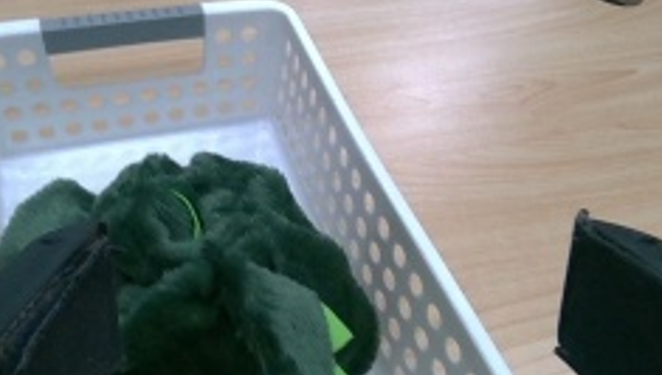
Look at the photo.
Operator: Need to know the nearer one: the white perforated basket at <342, 150> or the spot at pixel <466, 314>. Answer in a sentence.
Robot: I'd say the spot at pixel <466, 314>.
Operator: the spot at pixel <88, 97> or the dark green plush toy at <207, 305> nearer to camera
Answer in a sentence.
Robot: The dark green plush toy at <207, 305> is nearer.
Operator: Distance of the spot at pixel <604, 91> relative to the dark green plush toy at <207, 305>, in millimetres? Tell me briefly.
Robot: Roughly 357 mm in a straight line.
Operator: Given the spot at pixel <497, 170> and the spot at pixel <604, 91>, return the one closer to the camera. Answer in a sentence.
Robot: It's the spot at pixel <497, 170>.
Operator: I want to know how far the spot at pixel <525, 139> is from the camera. I need it in millimetres. Answer in a sentence.
Robot: I'd estimate 394 mm.
Operator: In this picture, how far from the camera is the spot at pixel <9, 46>, in millimetres? Tell me briefly.
Robot: Approximately 281 mm.
Operator: The spot at pixel <342, 229> — depth, in millimetres? Tell me briefly.
Robot: Maybe 284 mm.
